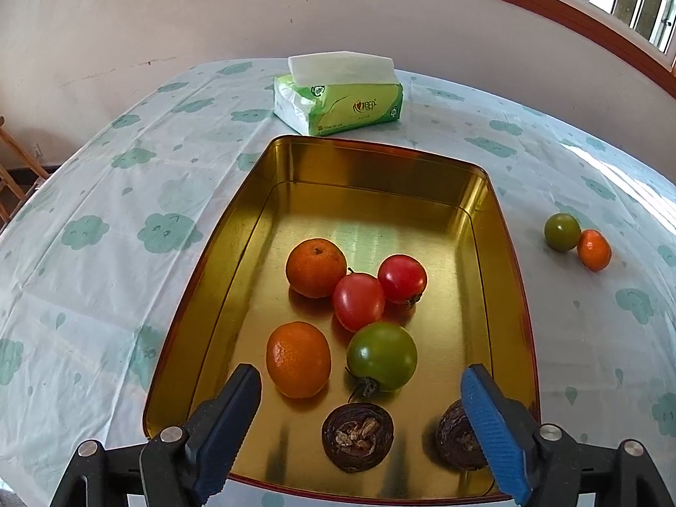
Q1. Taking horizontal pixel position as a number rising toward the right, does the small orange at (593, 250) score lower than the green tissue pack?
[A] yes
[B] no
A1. [B] no

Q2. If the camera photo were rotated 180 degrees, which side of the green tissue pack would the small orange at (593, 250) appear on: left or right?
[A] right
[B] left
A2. [B] left

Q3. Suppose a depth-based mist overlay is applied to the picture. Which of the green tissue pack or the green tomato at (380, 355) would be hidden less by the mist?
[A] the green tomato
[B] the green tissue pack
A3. [A] the green tomato

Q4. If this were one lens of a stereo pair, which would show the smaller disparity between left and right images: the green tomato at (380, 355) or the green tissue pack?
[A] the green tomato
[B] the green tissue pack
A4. [B] the green tissue pack

